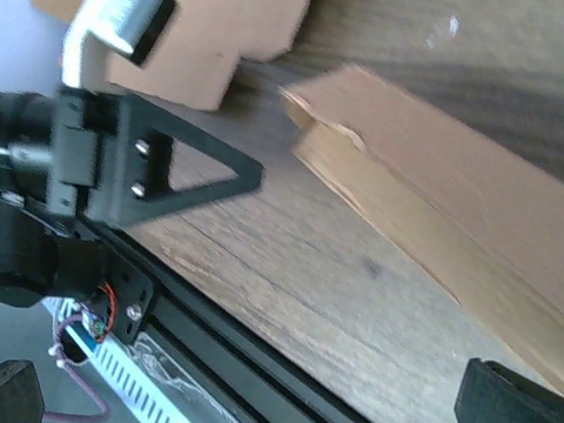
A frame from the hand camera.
How far forward is the cardboard at <517, 244>, measured from the fingertips along where the gripper points (millimetres)? A rough figure will do.
Answer:
Approximately 73 mm.
how far is the cardboard at <517, 244> off the gripper centerline, left or right (millimetres)? A rough figure will do.
Answer:
Right: 96 mm.
